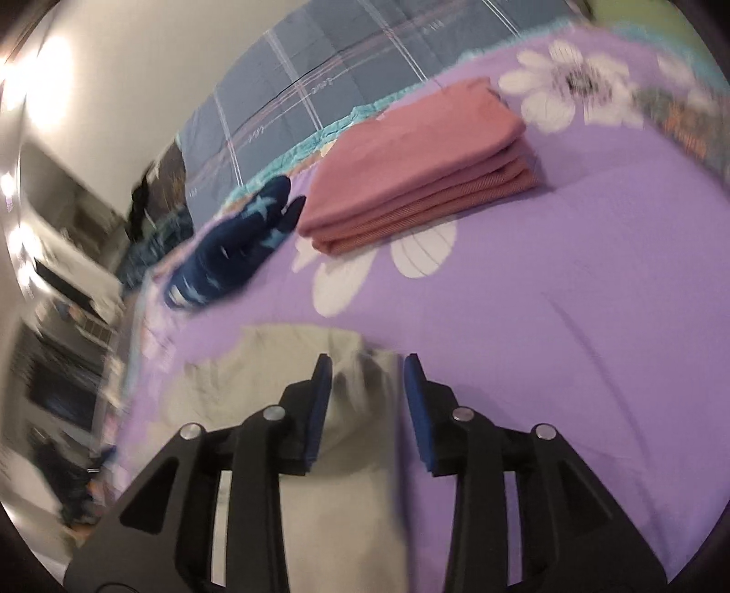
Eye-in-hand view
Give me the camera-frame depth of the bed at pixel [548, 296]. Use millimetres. 122 mm
